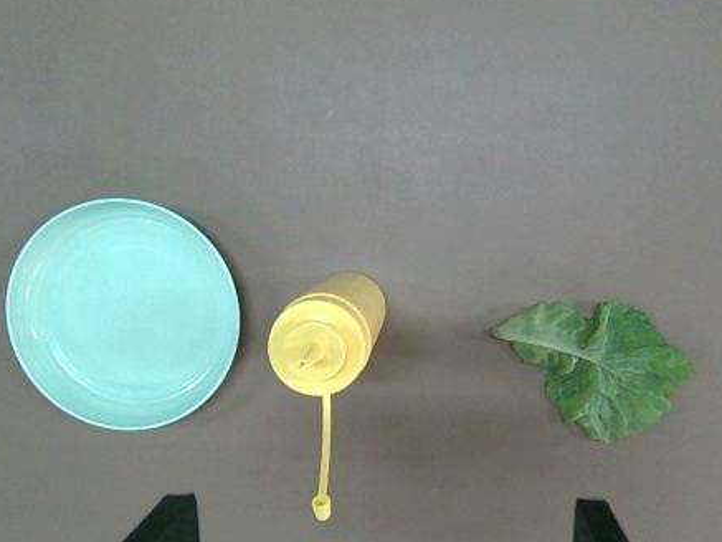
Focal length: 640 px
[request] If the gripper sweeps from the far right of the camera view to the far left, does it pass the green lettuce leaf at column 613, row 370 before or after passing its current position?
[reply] Before.
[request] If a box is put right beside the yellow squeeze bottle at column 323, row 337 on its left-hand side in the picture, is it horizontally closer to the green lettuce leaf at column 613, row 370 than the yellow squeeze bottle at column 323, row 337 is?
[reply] No.
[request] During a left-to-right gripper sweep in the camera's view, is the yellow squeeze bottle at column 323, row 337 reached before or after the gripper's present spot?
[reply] Before.
